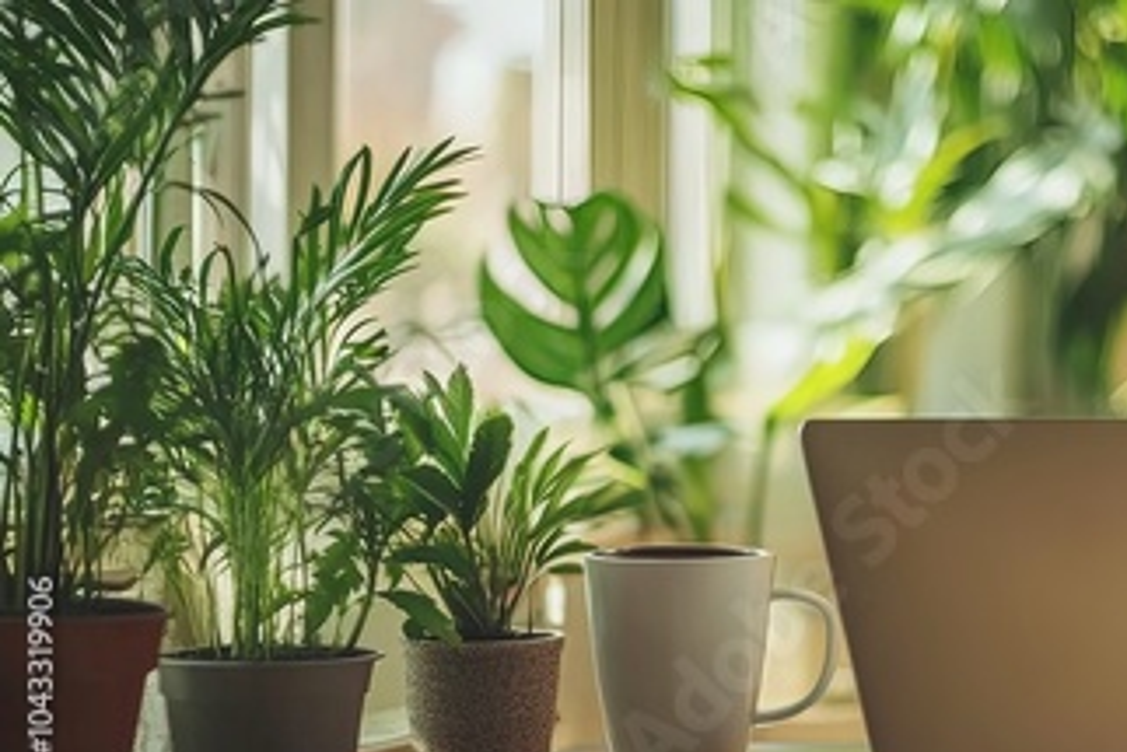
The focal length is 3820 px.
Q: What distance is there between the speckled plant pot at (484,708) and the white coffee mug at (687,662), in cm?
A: 11 centimeters.
